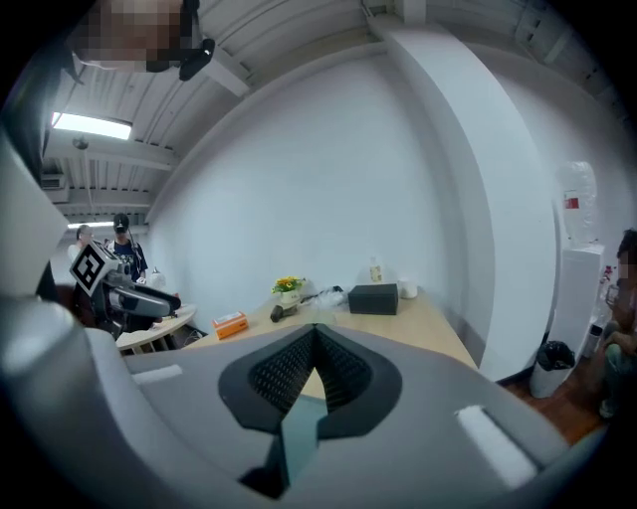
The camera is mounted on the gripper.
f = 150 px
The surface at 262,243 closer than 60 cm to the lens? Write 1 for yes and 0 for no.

0

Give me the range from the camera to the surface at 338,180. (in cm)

The surface at 338,180 sits about 92.6 cm away.

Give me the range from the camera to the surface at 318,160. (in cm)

It's about 96.0 cm away.

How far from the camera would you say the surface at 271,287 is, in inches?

45.6 in from the camera.

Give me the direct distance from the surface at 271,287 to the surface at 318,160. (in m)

They're about 1.028 m apart.

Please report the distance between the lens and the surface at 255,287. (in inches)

The depth is 48.0 in.

